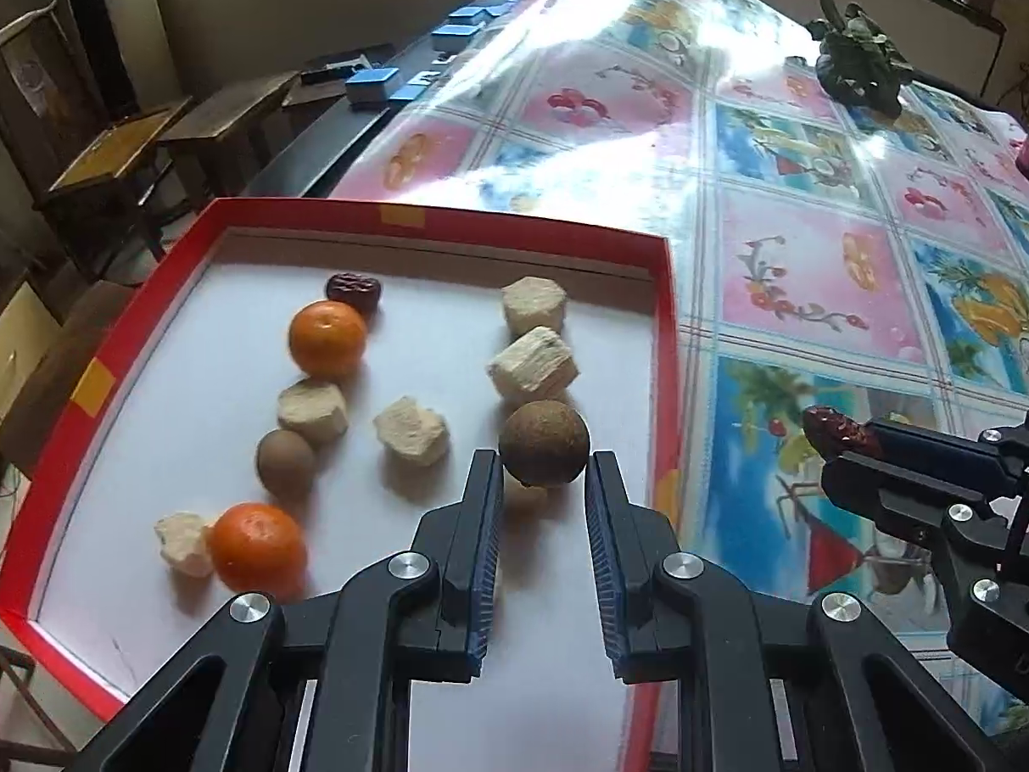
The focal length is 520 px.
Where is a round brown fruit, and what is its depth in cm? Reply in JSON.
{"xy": [545, 439], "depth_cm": 11.7}
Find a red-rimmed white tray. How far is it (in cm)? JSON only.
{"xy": [526, 761], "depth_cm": 12.6}
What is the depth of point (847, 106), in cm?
44.6
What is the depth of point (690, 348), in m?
0.24
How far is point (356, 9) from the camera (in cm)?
124.6
